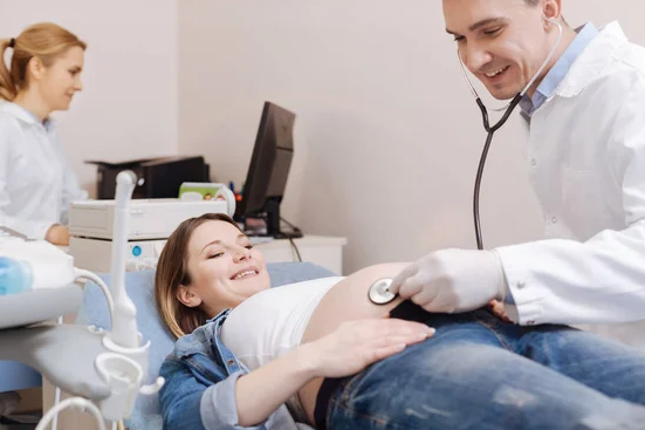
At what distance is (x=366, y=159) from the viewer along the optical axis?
2.60 meters

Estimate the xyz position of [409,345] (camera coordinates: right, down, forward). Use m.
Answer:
(0.12, 0.18, 1.04)

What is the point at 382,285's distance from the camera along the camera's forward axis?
119 cm

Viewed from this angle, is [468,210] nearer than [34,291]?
No

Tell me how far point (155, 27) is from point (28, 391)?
1.88 metres

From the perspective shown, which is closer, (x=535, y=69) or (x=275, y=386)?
(x=275, y=386)

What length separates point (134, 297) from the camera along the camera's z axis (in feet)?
5.32

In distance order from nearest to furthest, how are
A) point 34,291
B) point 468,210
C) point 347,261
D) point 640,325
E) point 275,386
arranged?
point 34,291, point 275,386, point 640,325, point 468,210, point 347,261

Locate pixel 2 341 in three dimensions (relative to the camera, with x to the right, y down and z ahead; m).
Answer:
(-0.36, 0.14, 0.87)

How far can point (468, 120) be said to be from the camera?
7.32ft

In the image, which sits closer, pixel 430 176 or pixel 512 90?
pixel 512 90

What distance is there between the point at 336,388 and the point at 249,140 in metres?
2.29

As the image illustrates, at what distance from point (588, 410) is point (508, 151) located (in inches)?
54.9

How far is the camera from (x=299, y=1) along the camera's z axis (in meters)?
2.91

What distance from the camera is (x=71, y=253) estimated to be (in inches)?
86.5

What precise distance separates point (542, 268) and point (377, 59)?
1574 mm

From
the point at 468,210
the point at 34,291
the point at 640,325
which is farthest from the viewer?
the point at 468,210

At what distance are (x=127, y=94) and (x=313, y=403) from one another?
2.85 meters

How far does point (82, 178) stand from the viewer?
359 cm

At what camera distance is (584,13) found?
6.34 ft

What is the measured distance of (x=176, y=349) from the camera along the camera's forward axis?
128cm

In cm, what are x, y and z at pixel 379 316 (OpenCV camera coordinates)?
(9, 15, 116)

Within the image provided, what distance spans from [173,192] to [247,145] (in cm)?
39
